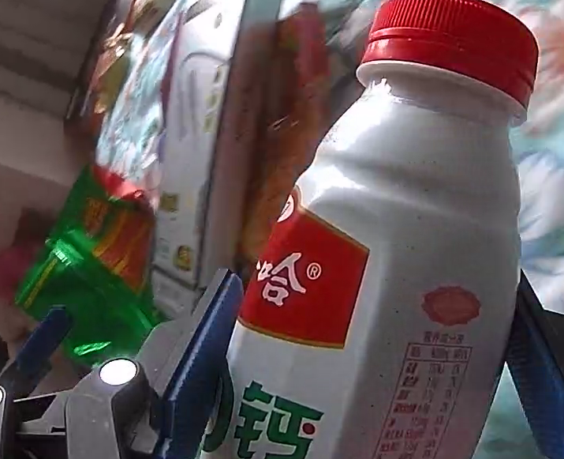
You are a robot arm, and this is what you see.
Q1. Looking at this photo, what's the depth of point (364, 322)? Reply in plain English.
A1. Its depth is about 0.089 m.

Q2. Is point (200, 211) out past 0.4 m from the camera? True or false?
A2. False

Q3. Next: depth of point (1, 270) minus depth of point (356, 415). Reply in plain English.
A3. About 1.365 m further away.

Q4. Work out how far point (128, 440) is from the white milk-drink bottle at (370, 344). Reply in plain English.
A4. ~0.048 m

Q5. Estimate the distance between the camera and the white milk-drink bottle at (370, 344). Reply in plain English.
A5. Roughly 0.088 m.

